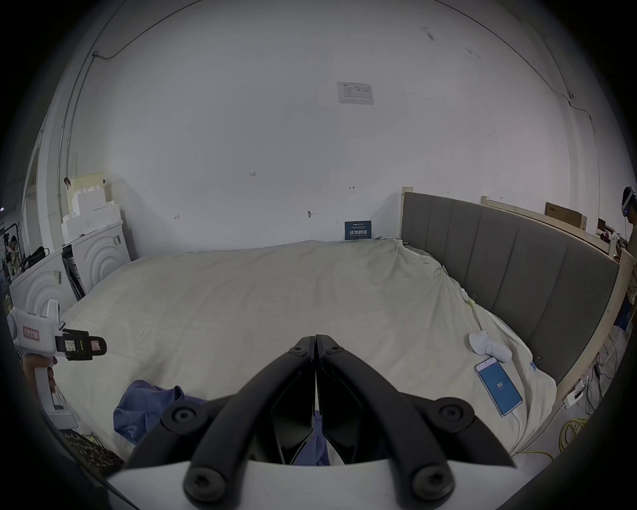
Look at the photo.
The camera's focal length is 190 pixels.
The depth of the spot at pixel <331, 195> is 1135 millimetres.
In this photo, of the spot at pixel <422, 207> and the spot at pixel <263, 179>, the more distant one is the spot at pixel <263, 179>.
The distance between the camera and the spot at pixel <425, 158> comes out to 1051 millimetres.
